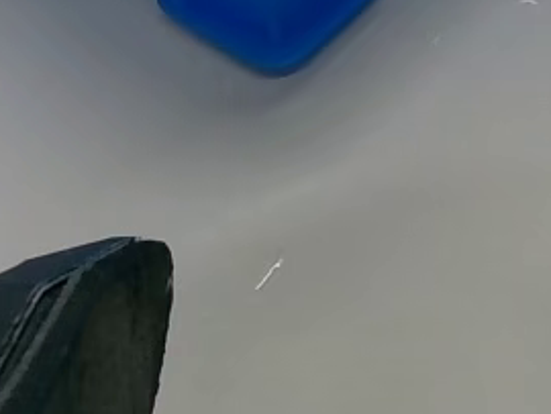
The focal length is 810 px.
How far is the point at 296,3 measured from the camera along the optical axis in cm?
20.0

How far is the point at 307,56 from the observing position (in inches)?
8.23

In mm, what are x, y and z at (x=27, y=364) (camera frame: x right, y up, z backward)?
(-19, -13, -65)

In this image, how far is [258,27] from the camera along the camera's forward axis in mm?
201

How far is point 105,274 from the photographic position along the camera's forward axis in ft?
0.258

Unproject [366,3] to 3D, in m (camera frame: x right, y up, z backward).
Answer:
(0.024, 0.054, -0.218)

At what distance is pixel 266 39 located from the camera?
7.98 inches

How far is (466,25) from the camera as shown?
0.207 m

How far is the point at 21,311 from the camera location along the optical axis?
7.1 centimetres

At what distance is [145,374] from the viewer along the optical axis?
3.58 inches

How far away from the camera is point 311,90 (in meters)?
0.206
